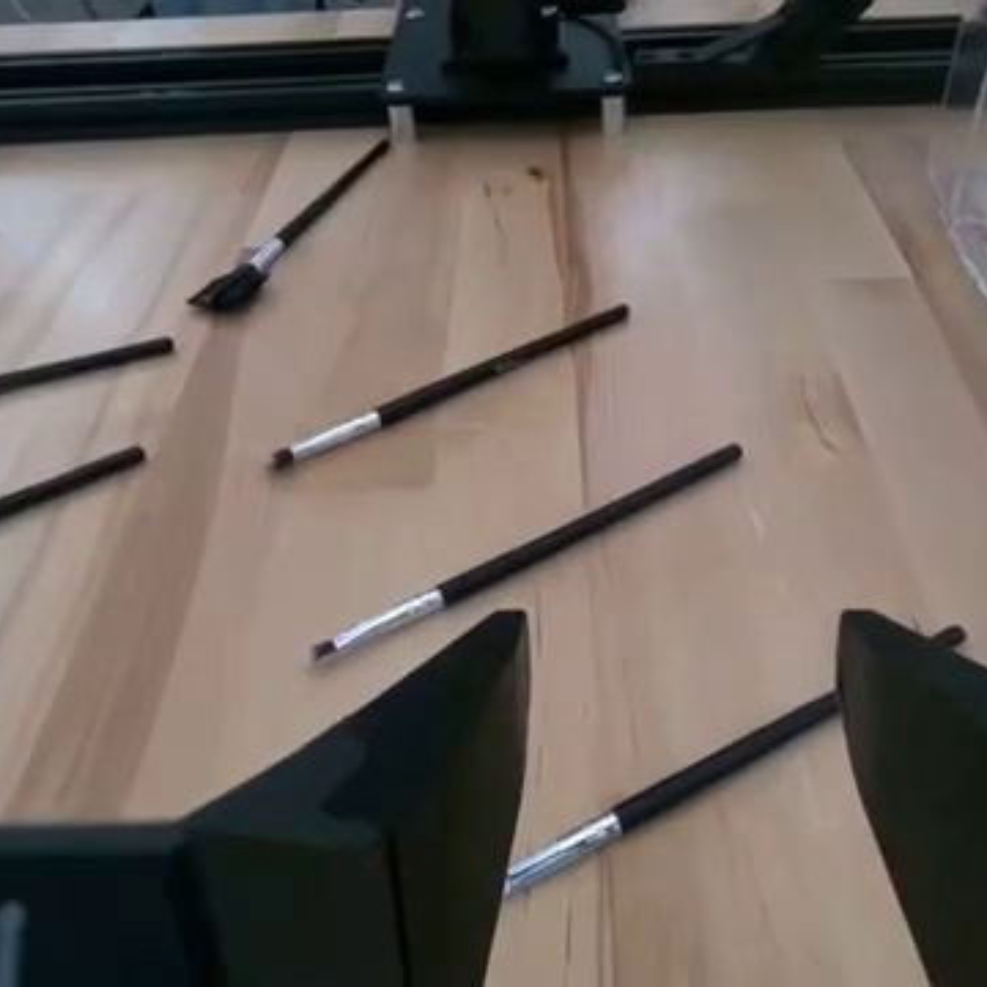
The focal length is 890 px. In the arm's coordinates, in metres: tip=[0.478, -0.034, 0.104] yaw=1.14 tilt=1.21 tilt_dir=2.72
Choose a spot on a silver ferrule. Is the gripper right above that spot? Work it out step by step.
Silver ferrule: at (566, 851)
Where the gripper would land: (668, 983)
Gap right in the picture ≈ -0.021 m
Gap up in the picture ≈ 0.026 m
Picture right, in the arm's axes = (cos(yaw), sin(yaw)) = (cos(1.14), sin(1.14)) = (0.418, 0.909)
Picture up, in the arm's axes = (-sin(yaw), cos(yaw)) = (-0.909, 0.418)
Move = gap right × picture right + gap up × picture up = -0.021 × (0.418, 0.909) + 0.026 × (-0.909, 0.418) = (-0.032, -0.008) m
New position = tip + move = (0.478, -0.034) + (-0.032, -0.008) = (0.446, -0.042) m
Distance to move = √((-0.032)² + (-0.008)²) = 0.033 m
Lined up (within 0.02 m)? 0.033 ≥ 0.02, so no
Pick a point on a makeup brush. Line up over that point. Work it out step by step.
Makeup brush: at (226, 297)
Where the gripper would land: (668, 983)
Gap right in the picture ≈ -0.160 m
Gap up in the picture ≈ 0.237 m
Picture right, in the arm's axes = (cos(yaw), sin(yaw)) = (cos(1.14), sin(1.14)) = (0.418, 0.909)
Picture up, in the arm's axes = (-sin(yaw), cos(yaw)) = (-0.909, 0.418)
Move = gap right × picture right + gap up × picture up = -0.160 × (0.418, 0.909) + 0.237 × (-0.909, 0.418) = (-0.282, -0.046) m
New position = tip + move = (0.478, -0.034) + (-0.282, -0.046) = (0.196, -0.080) m
Distance to move = √((-0.282)² + (-0.046)²) = 0.286 m
Lined up before the move (within 0.02 m)? 0.286 ≥ 0.02, so no
